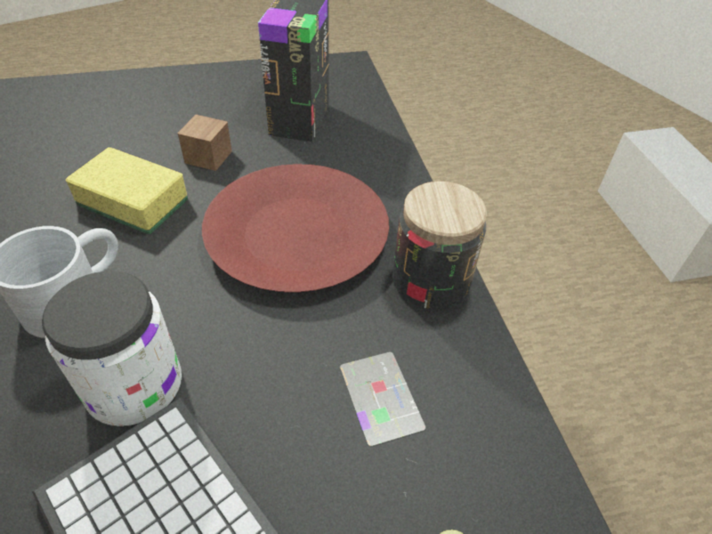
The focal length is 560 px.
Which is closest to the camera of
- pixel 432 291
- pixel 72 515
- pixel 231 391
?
pixel 72 515

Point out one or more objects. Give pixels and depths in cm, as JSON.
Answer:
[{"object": "sponge", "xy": [128, 190], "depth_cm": 64.5}, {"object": "box", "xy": [295, 67], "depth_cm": 71.0}, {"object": "card", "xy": [382, 399], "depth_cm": 51.7}, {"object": "mug", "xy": [42, 263], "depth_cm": 57.6}]

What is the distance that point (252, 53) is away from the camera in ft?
8.968

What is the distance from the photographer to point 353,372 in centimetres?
53.6

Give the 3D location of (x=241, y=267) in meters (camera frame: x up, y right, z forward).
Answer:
(0.000, -0.123, 0.603)

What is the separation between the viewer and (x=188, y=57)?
268.8 centimetres

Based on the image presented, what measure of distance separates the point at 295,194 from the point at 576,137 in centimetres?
196.8

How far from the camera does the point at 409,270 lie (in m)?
0.559

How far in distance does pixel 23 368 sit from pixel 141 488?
184mm

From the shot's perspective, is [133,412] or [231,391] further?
[231,391]

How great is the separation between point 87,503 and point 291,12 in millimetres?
577

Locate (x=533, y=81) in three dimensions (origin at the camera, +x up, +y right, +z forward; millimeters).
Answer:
(872, 835, 2644)

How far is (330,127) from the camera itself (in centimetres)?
81.4

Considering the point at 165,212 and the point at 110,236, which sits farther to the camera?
the point at 165,212

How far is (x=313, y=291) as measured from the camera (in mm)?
603

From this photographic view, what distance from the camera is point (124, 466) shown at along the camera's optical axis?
453mm

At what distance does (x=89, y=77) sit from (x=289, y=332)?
1.962 feet

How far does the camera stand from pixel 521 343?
162.1 cm
